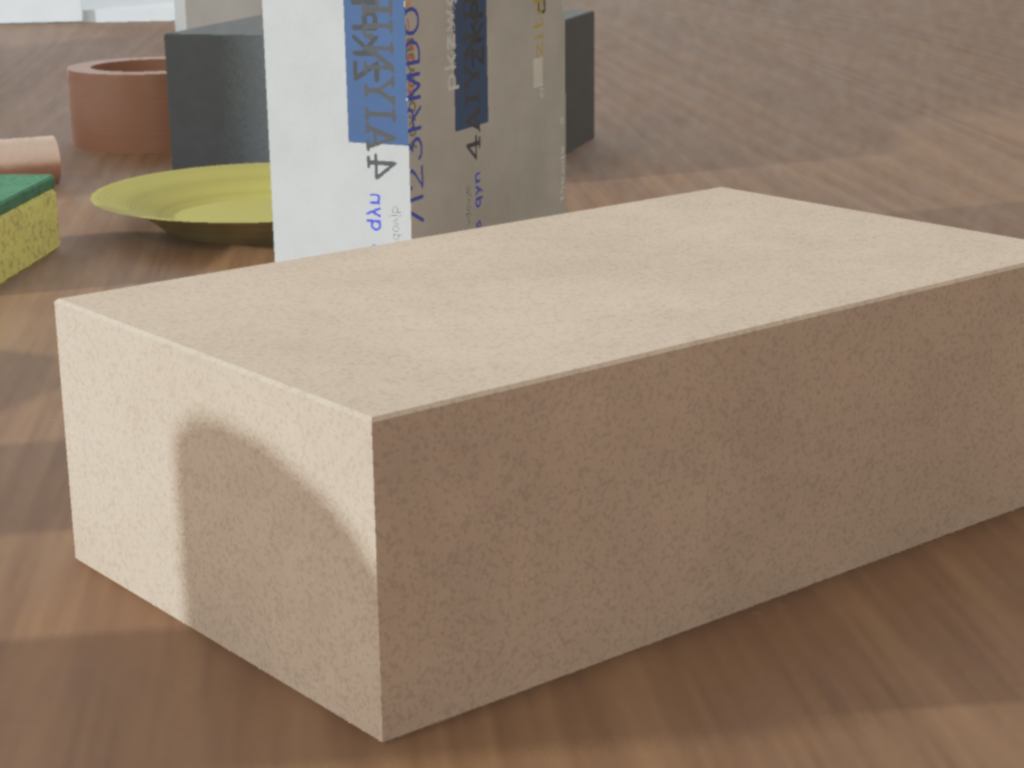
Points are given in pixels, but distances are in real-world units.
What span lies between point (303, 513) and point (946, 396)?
0.178 metres

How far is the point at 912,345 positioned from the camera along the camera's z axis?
454 millimetres

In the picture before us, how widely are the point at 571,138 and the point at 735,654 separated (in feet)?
2.402

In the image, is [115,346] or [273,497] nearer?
[273,497]

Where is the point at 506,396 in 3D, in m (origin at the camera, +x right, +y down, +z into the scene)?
(-0.001, 0.003, 0.373)

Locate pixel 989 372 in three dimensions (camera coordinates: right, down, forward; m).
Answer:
(0.123, -0.003, 0.477)

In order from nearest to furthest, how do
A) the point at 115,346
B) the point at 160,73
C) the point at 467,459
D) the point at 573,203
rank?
the point at 467,459 < the point at 115,346 < the point at 573,203 < the point at 160,73

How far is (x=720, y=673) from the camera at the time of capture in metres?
0.402

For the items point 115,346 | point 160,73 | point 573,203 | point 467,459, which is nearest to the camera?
point 467,459

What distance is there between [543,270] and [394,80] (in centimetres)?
20.9

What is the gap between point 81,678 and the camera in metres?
0.404

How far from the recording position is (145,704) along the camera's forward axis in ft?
1.282

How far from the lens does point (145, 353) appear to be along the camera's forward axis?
42.0 centimetres

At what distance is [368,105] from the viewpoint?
67.0 cm

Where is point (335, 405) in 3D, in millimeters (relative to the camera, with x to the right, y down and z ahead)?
(-35, 4, 362)

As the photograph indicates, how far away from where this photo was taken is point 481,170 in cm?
72.4

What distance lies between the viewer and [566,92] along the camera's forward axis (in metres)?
1.095

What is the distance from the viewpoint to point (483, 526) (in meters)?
0.376

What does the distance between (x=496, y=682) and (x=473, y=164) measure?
0.361 meters

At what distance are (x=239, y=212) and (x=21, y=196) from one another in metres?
0.139
